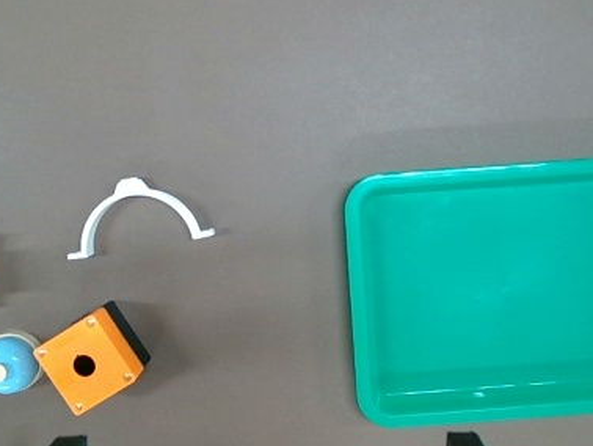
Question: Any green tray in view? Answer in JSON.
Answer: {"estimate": true}

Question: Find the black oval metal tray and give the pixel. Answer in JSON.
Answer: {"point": null}

